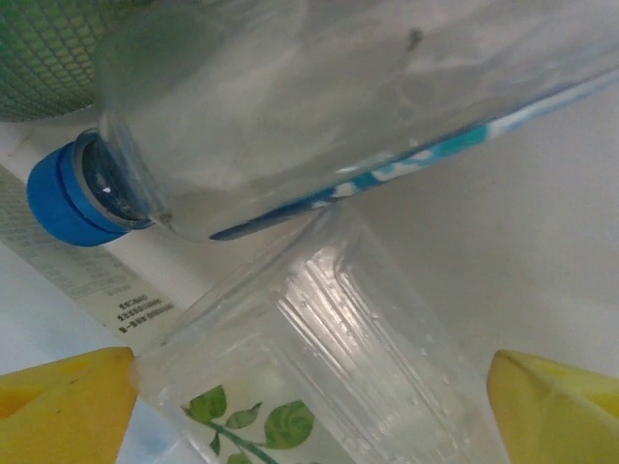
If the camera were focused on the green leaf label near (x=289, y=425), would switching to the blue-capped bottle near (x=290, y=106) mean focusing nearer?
yes
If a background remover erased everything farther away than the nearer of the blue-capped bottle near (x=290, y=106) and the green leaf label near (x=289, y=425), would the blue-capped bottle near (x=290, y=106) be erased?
no
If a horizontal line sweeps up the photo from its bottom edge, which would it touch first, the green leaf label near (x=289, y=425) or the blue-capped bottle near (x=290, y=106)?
the green leaf label
